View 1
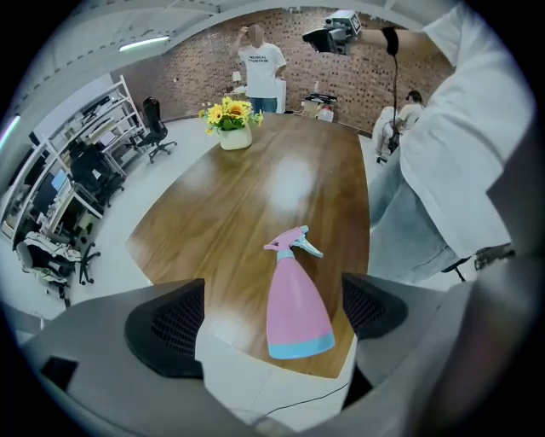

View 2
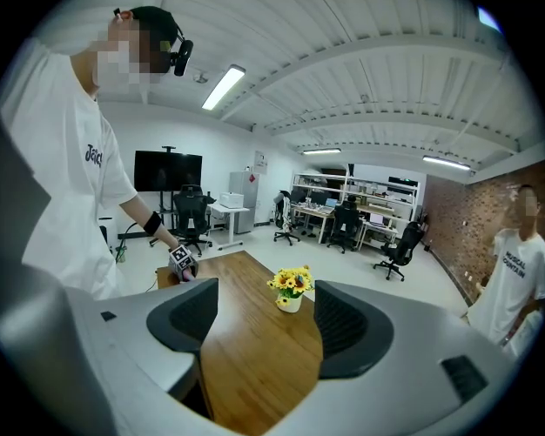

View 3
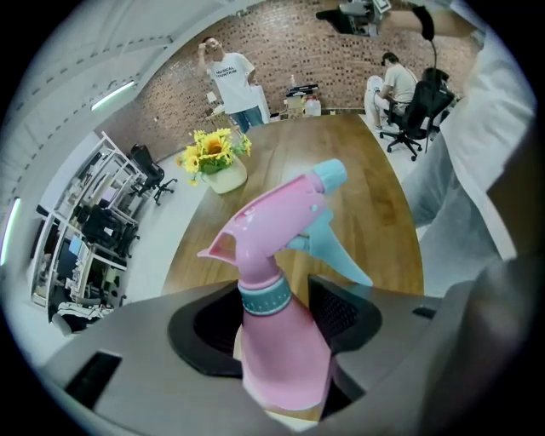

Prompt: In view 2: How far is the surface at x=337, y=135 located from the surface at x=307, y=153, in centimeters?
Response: 94.5 cm

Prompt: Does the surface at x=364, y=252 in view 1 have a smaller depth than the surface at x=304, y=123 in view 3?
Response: yes

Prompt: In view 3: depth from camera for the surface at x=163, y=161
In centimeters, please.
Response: 362.3 cm

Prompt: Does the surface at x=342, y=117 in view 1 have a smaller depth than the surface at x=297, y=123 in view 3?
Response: no

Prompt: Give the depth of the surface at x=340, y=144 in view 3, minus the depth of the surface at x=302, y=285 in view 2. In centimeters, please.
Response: -8.9 cm

